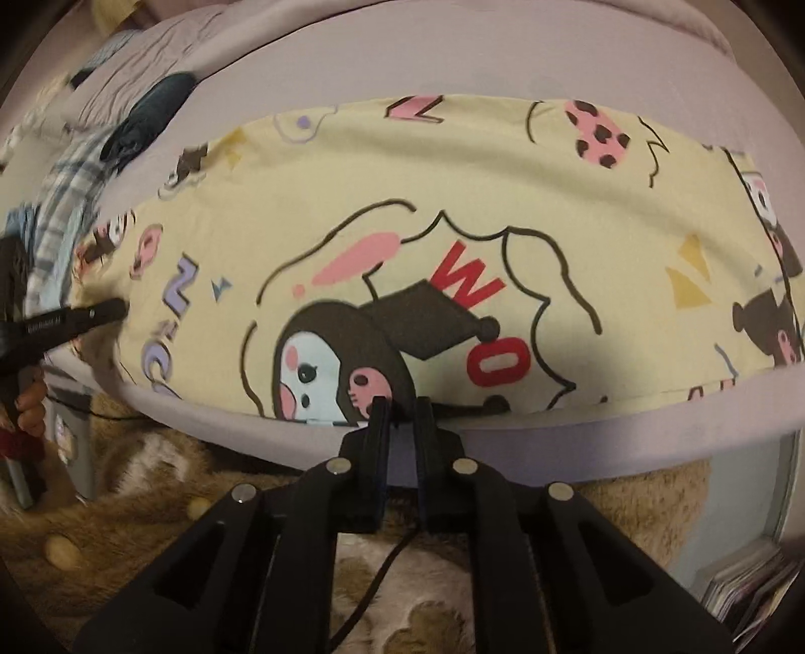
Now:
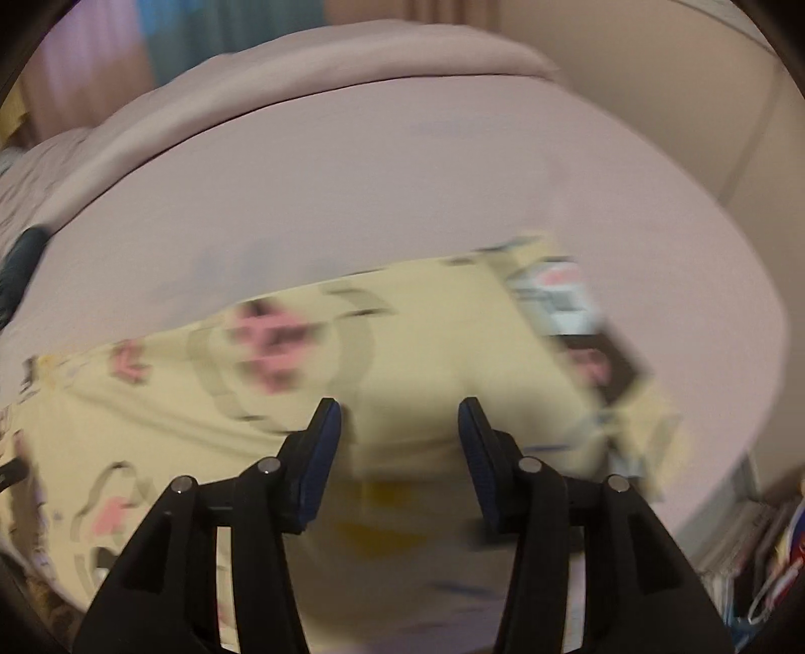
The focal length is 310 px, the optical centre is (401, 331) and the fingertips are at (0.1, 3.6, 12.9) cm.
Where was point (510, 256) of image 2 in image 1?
[734, 160]
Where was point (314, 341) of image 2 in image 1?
[633, 149]
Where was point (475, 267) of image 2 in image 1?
[718, 157]
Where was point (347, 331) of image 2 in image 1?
[658, 154]
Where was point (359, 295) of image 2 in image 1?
[659, 135]
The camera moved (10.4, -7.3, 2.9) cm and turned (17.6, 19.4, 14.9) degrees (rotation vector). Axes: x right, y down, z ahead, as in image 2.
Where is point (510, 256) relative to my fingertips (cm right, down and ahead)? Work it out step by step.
Same point in image 1: (734, 160)
Lens distortion: too large to triangulate
Depth ≈ 15.9 cm
Right of the camera ≈ 6.0 cm
Down from the camera ≈ -4.1 cm
From the fingertips = (right, down, depth) − fingertips = (6.0, -4.1, 15.9) − (0.1, 3.6, 12.9) = (5.9, -7.7, 3.0) cm
Between the fingers? no
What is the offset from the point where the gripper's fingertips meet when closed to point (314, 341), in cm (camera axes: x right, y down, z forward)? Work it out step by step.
Same point in image 1: (633, 149)
Lens distortion: too large to triangulate
Depth ≈ 13.6 cm
Right of the camera = (x − centre x) × depth ÷ focal length = (314 − 401) × 13.6 ÷ 310 = -3.8 cm
Down from the camera = (y − centre y) × depth ÷ focal length = (341 − 331) × 13.6 ÷ 310 = 0.4 cm
From the fingertips = (right, down, depth) − fingertips = (-3.8, 0.4, 13.6) − (0.1, 3.6, 12.9) = (-3.9, -3.2, 0.7) cm
Between the fingers? no
